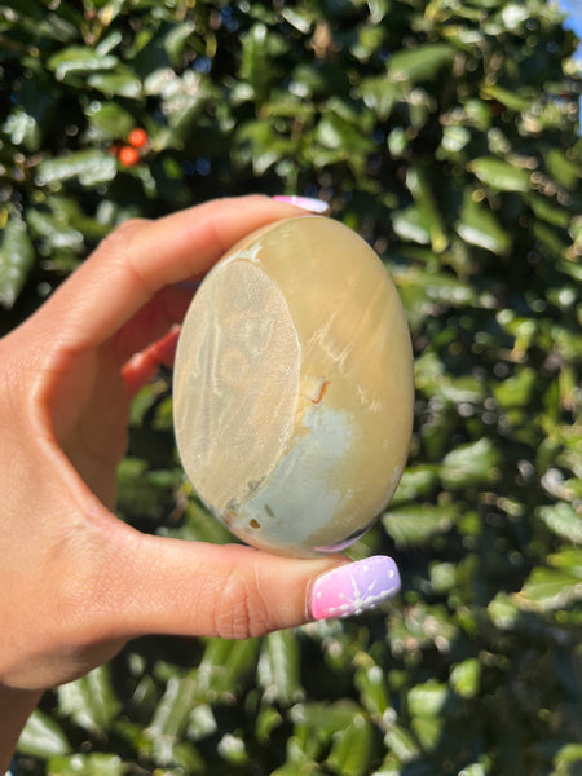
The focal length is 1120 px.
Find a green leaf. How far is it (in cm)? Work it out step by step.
Location: (78, 168)
Endpoints: (36, 173), (115, 164)
Size in the image = √((115 - 36)² + (173 - 164)²) = 80 px
Physical size ≈ 4.2 cm
Depth = focal length × physical size / size in the image = 1120 × 4.2 / 80 = 58.8 cm
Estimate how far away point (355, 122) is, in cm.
60.3
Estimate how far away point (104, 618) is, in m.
0.462
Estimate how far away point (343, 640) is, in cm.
64.3
